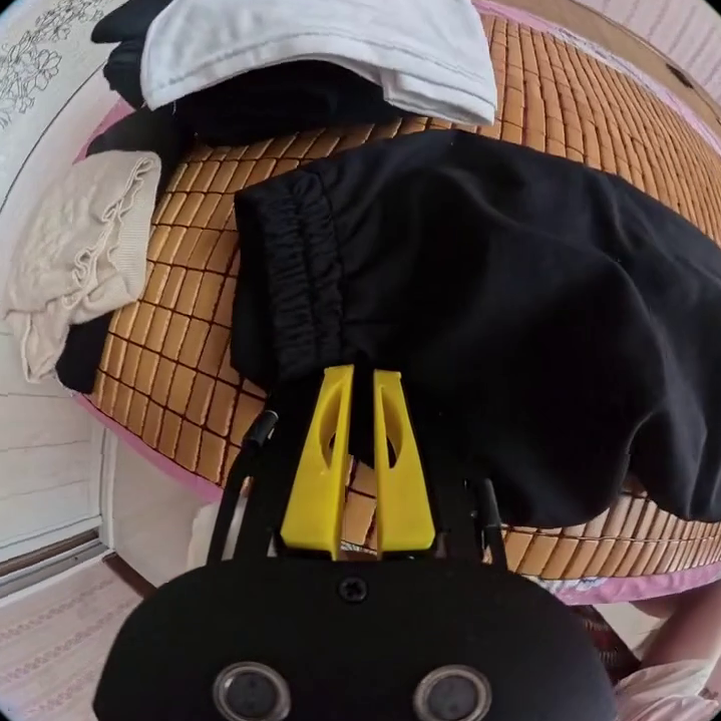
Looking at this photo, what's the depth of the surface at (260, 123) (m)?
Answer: 0.175m
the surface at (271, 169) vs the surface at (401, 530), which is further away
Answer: The surface at (271, 169)
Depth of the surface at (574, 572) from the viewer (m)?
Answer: 0.150m
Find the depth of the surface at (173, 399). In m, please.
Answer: 0.200m
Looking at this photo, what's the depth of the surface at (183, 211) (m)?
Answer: 0.221m
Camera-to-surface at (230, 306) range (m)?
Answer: 0.201m
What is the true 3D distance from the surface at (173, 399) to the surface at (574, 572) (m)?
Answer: 0.360m
